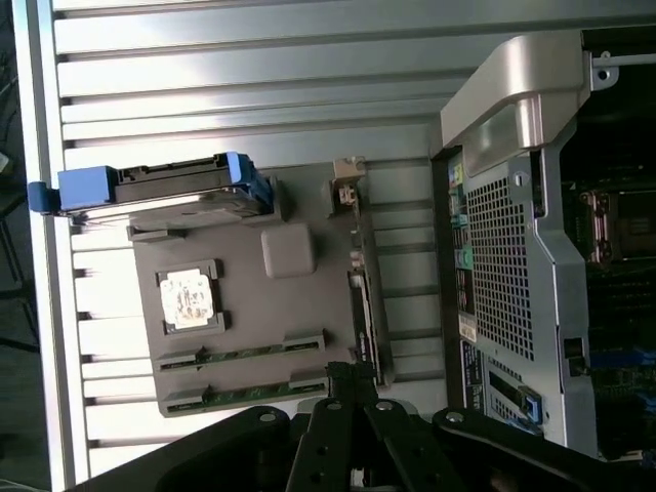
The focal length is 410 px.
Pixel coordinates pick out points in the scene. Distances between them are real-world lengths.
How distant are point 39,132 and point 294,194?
0.802ft

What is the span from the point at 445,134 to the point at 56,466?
0.452 metres

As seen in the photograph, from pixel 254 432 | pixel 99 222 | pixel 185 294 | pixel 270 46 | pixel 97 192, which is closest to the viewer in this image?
pixel 254 432

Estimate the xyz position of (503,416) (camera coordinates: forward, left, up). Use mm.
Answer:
(324, -143, -134)

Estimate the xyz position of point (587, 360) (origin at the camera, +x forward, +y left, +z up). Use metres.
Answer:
(0.207, -0.135, -0.057)

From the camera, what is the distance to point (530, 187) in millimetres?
220

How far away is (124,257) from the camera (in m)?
0.371

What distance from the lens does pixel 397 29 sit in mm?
374

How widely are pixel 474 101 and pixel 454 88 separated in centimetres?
13.8

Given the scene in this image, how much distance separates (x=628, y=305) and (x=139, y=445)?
46.3 centimetres

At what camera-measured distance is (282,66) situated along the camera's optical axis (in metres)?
0.373

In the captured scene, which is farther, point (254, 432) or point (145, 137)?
point (145, 137)

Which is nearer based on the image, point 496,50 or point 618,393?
point 496,50

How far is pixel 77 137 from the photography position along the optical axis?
1.216 feet

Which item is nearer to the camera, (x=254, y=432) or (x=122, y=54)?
(x=254, y=432)

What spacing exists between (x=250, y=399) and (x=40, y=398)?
121.5cm

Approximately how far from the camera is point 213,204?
24.0cm

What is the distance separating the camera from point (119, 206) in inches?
8.62

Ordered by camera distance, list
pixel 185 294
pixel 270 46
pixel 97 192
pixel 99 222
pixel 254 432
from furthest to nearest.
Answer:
1. pixel 270 46
2. pixel 185 294
3. pixel 99 222
4. pixel 97 192
5. pixel 254 432

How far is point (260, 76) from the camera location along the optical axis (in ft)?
1.222

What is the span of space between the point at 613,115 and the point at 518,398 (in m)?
0.250

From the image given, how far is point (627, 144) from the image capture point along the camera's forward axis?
354 mm

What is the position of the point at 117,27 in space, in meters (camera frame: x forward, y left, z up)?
(0.371, 0.195, 0.208)
